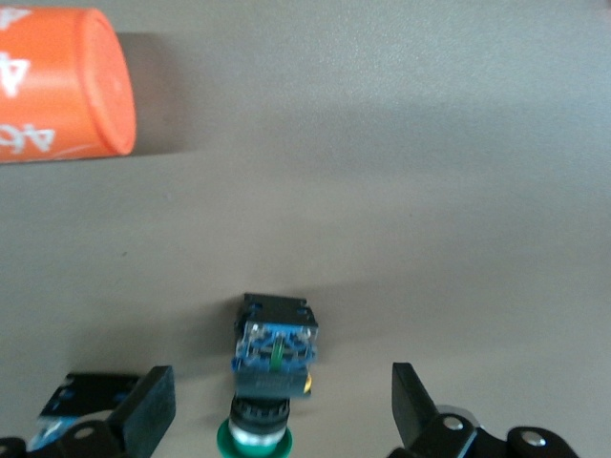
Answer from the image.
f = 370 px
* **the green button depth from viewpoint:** 16.7 centimetres
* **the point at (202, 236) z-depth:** 16.9 centimetres
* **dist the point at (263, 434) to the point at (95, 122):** 15.2 centimetres
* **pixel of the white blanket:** not in this picture
